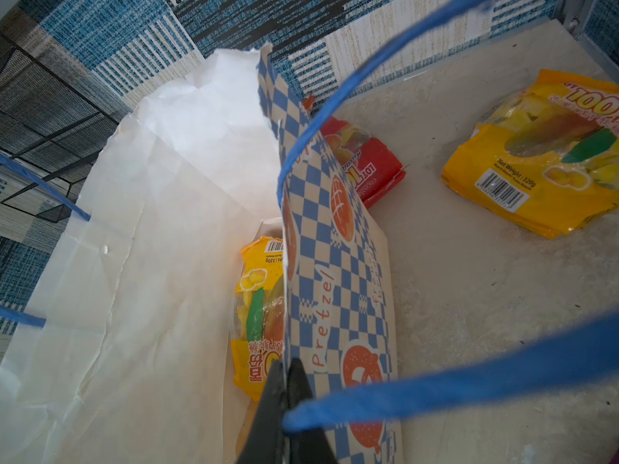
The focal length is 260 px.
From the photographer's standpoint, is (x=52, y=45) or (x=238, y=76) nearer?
(x=238, y=76)

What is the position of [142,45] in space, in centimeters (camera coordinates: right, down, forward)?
(-30.1, -31.4, 44.0)

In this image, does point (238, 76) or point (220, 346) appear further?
point (220, 346)

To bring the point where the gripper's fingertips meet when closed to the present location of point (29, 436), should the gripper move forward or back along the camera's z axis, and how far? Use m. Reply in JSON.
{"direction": "forward", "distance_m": 0.051}

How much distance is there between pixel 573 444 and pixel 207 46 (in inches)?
25.92

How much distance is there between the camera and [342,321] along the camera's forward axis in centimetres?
16.5

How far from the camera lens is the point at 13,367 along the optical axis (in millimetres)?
153

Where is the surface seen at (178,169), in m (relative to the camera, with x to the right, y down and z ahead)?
(-0.136, -0.061, 0.258)

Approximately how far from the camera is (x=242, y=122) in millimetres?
214

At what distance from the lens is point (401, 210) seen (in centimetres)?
38.1

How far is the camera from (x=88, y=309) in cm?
19.9

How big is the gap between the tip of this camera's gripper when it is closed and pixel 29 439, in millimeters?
183

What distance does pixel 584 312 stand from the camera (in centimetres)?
27.4

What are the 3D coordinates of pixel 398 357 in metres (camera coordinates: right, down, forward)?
(0.099, 0.133, 0.310)

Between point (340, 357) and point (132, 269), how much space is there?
199 mm

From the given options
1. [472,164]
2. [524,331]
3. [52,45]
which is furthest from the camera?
[52,45]

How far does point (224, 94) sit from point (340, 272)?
6.02 inches

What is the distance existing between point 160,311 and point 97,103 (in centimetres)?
53.5

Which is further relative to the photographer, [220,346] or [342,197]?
[220,346]

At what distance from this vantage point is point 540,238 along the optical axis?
0.311 meters

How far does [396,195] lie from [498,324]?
186 millimetres

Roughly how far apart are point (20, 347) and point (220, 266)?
0.178 meters

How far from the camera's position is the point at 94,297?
0.204 metres

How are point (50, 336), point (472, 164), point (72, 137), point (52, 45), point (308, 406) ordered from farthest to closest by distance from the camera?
point (72, 137) > point (52, 45) > point (472, 164) > point (50, 336) > point (308, 406)

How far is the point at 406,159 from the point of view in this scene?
415 millimetres

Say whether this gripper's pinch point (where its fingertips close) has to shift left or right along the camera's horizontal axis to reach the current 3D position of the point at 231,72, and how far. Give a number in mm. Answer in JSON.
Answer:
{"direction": "left", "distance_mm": 47}

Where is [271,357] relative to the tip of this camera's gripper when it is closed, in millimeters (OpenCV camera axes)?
(-31, 74, 181)
